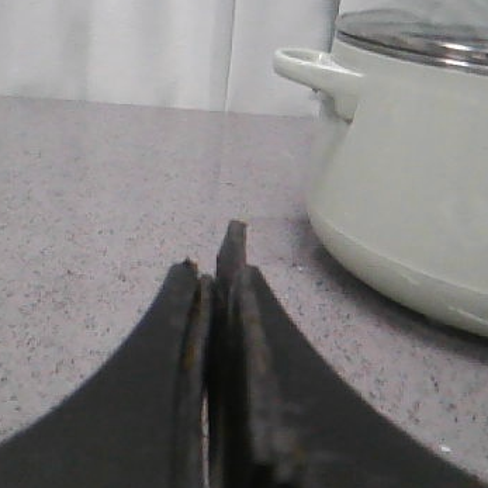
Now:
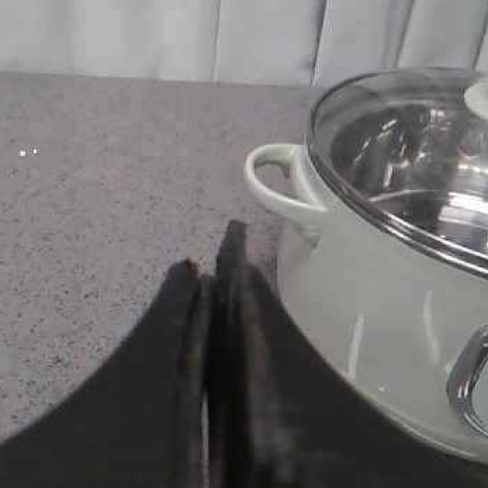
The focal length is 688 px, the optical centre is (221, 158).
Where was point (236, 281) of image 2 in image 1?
on the gripper
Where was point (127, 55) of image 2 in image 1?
[140, 83]
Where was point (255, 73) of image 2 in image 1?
[267, 104]
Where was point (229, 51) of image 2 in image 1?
[242, 79]
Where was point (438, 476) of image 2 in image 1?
on the gripper
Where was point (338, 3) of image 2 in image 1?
hidden
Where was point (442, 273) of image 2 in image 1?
out of view
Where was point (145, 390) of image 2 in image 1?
on the gripper
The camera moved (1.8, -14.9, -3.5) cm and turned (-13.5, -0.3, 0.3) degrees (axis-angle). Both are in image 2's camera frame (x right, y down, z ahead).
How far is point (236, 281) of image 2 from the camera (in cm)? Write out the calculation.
Same point in image 1: it moves with the camera, so can't triangulate
Depth ≈ 11.5 cm
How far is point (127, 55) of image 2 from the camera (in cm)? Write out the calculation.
Same point in image 1: (140, 83)
Lens distortion: small
Corrected for the turn = (140, 83) rotated by (13.5, 0.3, -0.3) degrees = (138, -88)
Parallax in y = -88 − 55 = -143 px
Pixels from centre = -88 − 158 = -246 px
Depth = (focal length × move down − pixels from centre × move ahead) / parallax = (688 × (-14.9) − (-246) × (-3.5)) / (-143) = (-10251.2 − 861) / (-143) = -11112.2 / (-143) = 77.7 cm
